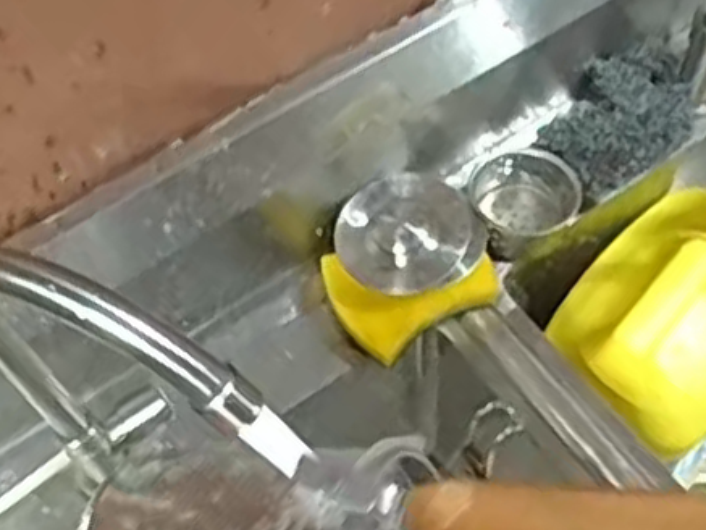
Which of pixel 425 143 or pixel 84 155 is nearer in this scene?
pixel 84 155

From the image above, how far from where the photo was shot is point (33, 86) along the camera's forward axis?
0.534 meters

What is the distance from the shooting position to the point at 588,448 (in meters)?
0.611

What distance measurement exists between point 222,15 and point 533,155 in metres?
0.242

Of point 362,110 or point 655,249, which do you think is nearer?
point 362,110

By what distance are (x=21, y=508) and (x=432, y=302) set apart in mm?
279

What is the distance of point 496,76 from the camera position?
2.314 ft

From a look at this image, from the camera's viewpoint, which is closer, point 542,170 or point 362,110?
point 362,110

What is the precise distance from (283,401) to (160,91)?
0.710ft

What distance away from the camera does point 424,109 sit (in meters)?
0.705

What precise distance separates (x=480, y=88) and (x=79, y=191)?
0.284 m

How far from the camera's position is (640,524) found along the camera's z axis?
0.326 m

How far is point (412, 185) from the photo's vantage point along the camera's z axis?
0.649m

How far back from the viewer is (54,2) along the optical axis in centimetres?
50.4

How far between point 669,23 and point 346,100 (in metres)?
0.297

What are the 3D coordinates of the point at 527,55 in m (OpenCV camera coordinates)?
(0.122, -0.146, 0.702)

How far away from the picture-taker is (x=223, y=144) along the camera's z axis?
1.930ft

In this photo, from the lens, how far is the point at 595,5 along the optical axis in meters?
0.692

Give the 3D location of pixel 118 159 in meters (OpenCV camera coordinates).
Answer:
(-0.140, -0.063, 0.605)

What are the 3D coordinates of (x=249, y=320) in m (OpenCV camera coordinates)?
(-0.069, 0.037, 0.680)

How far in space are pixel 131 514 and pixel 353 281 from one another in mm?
231
